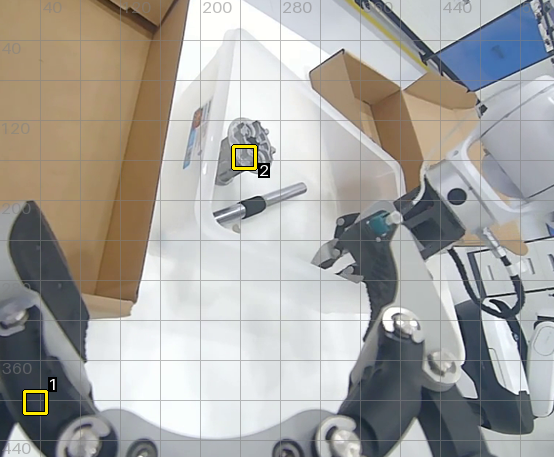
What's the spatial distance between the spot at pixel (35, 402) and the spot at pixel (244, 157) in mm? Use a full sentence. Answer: The straight-line distance between the spot at pixel (35, 402) and the spot at pixel (244, 157) is 287 millimeters.
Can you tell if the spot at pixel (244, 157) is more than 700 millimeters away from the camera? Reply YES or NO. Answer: NO
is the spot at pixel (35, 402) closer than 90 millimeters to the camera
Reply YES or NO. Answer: YES
